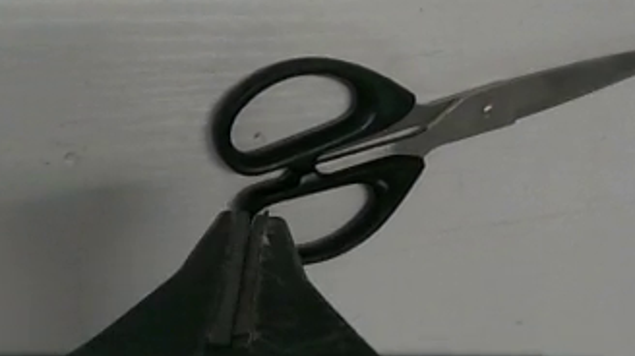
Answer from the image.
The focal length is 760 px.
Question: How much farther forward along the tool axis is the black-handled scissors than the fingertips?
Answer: around 7.2cm

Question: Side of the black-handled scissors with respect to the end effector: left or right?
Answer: right

